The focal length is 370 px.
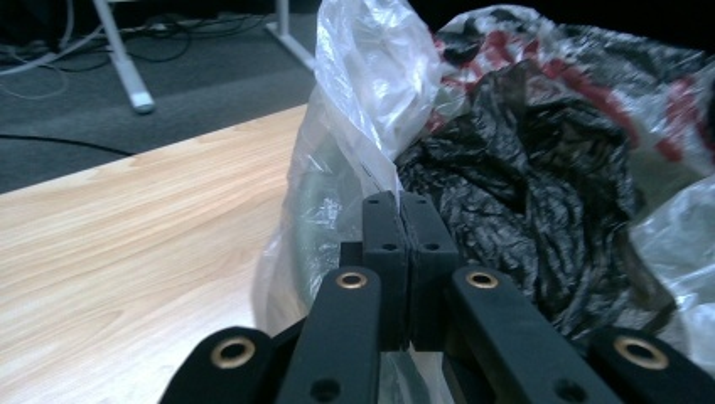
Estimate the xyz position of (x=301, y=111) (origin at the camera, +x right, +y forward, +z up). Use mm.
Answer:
(-73, 485, 119)

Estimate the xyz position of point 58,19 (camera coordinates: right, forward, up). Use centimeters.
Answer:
(-119.9, 145.9, 73.4)

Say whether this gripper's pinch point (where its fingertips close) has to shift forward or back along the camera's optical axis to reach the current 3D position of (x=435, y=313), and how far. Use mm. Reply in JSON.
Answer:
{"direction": "back", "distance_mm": 31}

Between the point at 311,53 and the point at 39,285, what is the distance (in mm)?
1675

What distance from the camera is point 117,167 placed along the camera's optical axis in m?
0.383

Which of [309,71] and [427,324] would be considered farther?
[309,71]

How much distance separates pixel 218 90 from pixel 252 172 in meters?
1.262

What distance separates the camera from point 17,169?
3.705 feet

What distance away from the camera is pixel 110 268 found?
311 mm

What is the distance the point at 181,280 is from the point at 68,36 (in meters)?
1.758

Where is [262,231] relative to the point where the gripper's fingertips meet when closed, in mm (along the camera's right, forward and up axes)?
(-103, 245, -23)

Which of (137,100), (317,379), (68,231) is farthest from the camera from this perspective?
(137,100)

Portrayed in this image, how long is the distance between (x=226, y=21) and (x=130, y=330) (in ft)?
6.484

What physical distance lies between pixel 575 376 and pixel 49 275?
15.02 inches

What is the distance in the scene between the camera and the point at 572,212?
7.37 inches

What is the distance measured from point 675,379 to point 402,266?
0.047 m

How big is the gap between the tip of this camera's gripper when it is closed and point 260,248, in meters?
0.257

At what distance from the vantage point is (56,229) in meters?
0.327

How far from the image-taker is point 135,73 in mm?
1461

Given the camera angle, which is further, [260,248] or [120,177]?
[120,177]

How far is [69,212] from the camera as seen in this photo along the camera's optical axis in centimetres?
34.0

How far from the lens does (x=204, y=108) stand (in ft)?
4.651

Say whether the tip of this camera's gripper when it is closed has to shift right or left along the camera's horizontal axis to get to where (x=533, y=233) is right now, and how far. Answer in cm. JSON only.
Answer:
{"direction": "right", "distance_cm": 8.0}

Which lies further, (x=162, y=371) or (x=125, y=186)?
(x=125, y=186)

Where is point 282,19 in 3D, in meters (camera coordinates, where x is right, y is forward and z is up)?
(-0.355, 1.752, 0.879)

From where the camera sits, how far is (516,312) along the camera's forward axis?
6.3 cm

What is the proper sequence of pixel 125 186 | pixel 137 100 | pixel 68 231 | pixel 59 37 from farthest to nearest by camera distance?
1. pixel 59 37
2. pixel 137 100
3. pixel 125 186
4. pixel 68 231
